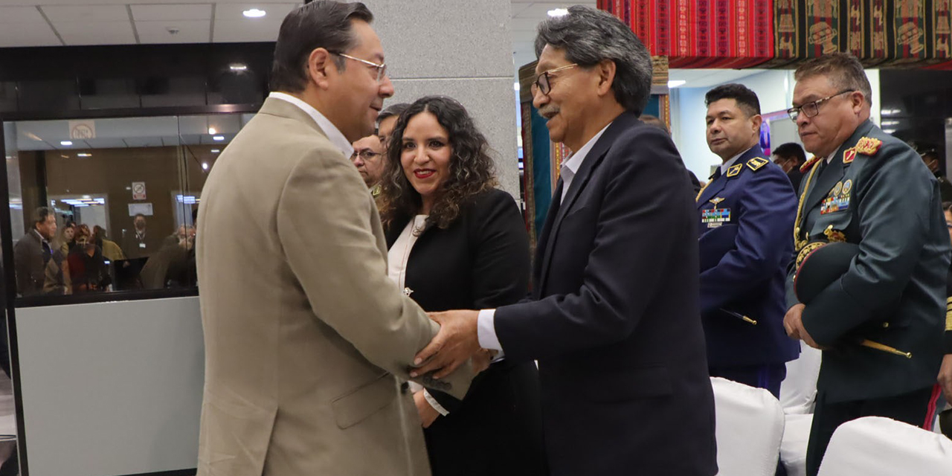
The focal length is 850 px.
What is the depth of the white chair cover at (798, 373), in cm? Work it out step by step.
Endpoints: (805, 343), (790, 413)
True size ≈ 28.0 cm
Size in pixels = √((805 - 790)² + (413 - 343)²) = 72 px
Depth = focal length × true size / size in pixels = 850 × 28.0 / 72 = 330.6 cm
